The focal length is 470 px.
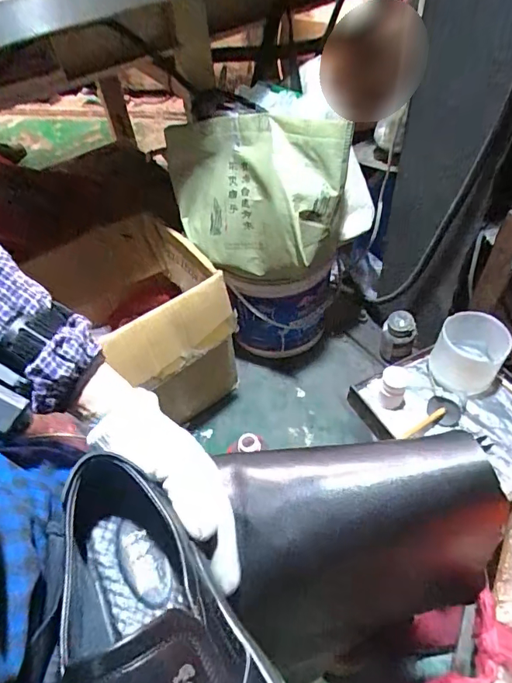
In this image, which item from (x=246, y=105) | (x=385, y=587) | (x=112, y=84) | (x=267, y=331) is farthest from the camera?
(x=112, y=84)

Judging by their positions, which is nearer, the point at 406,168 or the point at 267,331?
the point at 406,168

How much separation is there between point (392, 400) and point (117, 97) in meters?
1.319

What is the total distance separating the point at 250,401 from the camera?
1.014 meters

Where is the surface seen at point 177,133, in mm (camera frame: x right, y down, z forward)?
(-136, -359, 804)

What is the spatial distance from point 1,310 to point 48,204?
760 mm

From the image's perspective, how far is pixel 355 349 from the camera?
1050 millimetres

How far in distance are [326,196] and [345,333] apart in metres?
0.430

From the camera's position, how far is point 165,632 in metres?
0.233

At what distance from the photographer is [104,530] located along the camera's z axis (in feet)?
1.107

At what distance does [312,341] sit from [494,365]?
45.7cm

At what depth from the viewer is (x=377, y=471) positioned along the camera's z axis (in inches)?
15.43

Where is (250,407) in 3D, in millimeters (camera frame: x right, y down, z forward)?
(-13, 141, 1008)

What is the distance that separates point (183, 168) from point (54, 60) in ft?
0.827

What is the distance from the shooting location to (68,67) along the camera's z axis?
77.3 cm

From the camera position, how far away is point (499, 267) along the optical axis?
61.7 cm

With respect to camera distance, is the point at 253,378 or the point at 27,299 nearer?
the point at 27,299

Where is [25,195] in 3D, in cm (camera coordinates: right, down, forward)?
(-50.4, -32.0, 102.4)

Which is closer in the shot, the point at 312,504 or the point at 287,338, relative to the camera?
the point at 312,504

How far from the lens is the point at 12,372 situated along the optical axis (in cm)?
36.5

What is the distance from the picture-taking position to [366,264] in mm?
1027

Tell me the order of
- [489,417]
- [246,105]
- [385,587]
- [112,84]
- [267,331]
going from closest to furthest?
[385,587] → [489,417] → [246,105] → [267,331] → [112,84]

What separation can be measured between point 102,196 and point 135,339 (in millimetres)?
490
